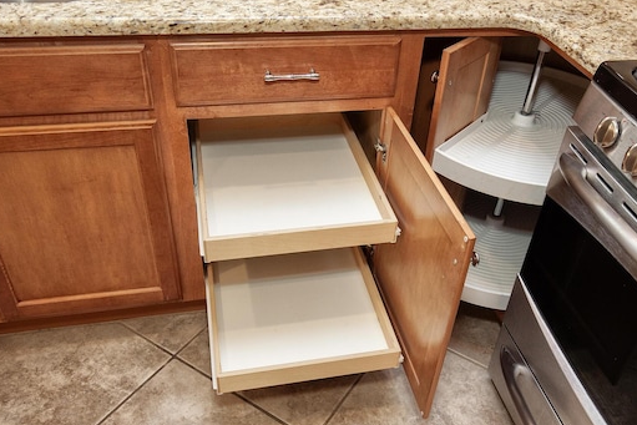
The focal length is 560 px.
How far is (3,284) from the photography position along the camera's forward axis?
1.39 metres

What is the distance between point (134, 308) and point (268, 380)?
1.84ft

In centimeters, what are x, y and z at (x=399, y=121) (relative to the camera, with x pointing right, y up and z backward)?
(18, 20, -124)

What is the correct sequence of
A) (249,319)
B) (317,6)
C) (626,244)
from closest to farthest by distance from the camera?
(626,244) < (317,6) < (249,319)

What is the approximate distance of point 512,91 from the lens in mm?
1603

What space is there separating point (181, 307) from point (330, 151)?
632mm

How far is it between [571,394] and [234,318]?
2.58 feet

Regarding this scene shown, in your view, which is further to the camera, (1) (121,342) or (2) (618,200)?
(1) (121,342)

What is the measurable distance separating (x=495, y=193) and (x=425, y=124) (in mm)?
300

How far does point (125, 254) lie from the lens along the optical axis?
4.64 feet

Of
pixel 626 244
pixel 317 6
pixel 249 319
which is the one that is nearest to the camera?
pixel 626 244

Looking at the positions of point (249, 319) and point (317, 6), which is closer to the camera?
point (317, 6)

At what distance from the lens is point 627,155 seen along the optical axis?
0.87 m

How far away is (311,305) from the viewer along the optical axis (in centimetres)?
145

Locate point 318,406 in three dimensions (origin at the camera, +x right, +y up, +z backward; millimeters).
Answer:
(0, -497, -1423)

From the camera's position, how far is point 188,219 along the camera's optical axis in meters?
1.40

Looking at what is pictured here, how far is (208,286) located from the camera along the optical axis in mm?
1424

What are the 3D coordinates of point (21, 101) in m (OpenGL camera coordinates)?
(-0.59, 0.22, -1.14)

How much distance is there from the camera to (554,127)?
1.47 metres

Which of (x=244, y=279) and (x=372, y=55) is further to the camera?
(x=244, y=279)

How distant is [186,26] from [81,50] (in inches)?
8.3

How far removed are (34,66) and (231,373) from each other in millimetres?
734

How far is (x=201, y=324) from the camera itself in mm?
1639
